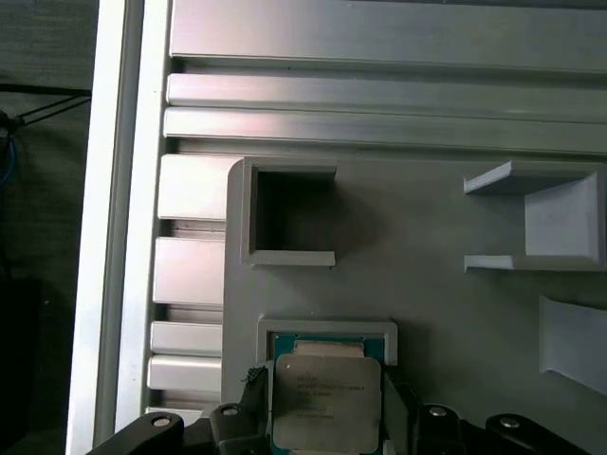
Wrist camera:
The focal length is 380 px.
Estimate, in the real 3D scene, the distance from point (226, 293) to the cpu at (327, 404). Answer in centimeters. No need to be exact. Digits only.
6
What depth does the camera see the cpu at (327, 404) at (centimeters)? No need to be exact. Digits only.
15
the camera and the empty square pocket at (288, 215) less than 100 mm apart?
no
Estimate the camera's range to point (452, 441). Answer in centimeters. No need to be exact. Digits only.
9
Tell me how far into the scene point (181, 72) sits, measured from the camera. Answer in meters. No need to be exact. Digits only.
0.19
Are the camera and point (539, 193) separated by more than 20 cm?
no
